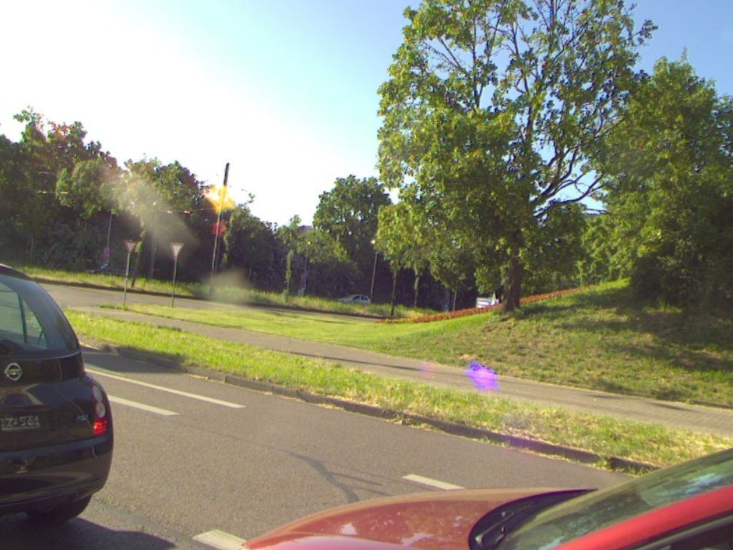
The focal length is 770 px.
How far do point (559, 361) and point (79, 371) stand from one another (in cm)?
1666

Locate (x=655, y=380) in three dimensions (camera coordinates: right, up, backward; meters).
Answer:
(6.33, -2.25, -17.29)

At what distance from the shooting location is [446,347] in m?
22.9

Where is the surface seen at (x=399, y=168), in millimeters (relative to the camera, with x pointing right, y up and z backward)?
(910, 2857, -21838)

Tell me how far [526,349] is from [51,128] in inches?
2656

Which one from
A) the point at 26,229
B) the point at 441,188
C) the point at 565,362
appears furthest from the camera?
the point at 26,229

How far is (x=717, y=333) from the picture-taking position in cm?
1960

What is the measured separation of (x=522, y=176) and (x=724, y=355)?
6561 mm

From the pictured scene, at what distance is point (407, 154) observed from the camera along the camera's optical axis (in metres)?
21.8

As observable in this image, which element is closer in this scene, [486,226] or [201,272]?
[486,226]

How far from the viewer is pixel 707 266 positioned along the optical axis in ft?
67.7

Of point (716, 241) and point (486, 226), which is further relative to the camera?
point (486, 226)

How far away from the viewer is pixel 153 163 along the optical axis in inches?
1822

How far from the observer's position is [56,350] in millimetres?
4155

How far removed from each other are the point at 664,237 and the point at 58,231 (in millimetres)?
63063

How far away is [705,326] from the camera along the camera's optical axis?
20109 millimetres

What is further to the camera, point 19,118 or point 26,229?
point 19,118

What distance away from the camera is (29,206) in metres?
72.2

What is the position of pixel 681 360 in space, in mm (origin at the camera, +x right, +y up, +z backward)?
(7359, -1945, -18458)

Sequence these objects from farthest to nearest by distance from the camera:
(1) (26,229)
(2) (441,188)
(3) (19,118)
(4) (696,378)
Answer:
1. (3) (19,118)
2. (1) (26,229)
3. (2) (441,188)
4. (4) (696,378)

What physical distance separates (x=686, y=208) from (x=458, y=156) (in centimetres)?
779

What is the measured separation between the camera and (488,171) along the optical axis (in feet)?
73.2

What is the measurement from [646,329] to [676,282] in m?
1.97
